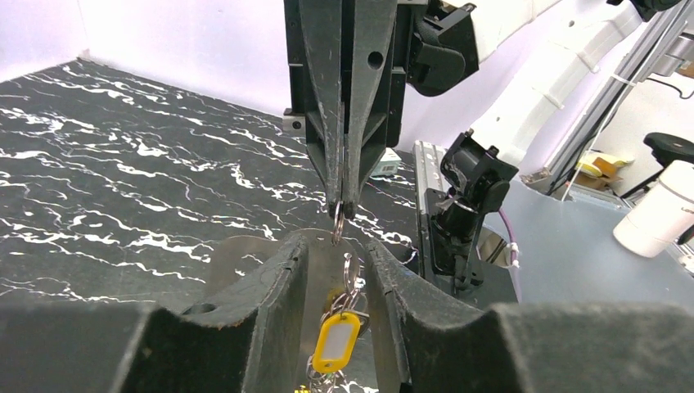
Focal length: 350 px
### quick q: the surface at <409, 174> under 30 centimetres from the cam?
No

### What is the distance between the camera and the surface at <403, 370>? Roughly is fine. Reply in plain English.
The surface at <403, 370> sits about 6 centimetres away.

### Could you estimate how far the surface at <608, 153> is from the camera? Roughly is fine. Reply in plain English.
Depth: 276 centimetres.

